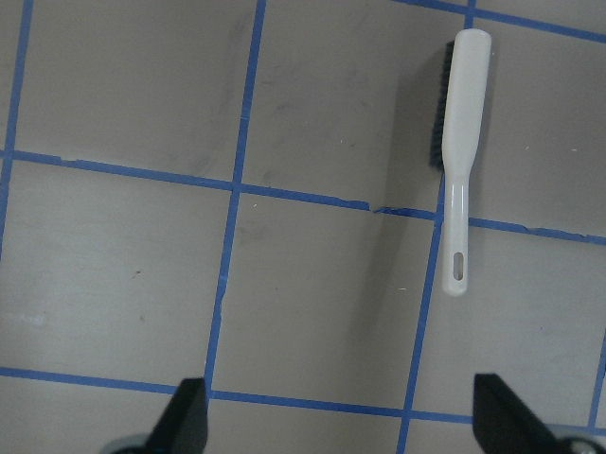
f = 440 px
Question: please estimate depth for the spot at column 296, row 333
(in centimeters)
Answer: 50.8

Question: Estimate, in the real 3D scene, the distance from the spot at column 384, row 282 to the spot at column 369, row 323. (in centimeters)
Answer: 5.1

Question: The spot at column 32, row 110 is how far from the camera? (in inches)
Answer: 18.5

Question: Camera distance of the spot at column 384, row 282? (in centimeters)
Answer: 51.4

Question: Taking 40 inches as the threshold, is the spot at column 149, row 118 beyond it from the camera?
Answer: No.

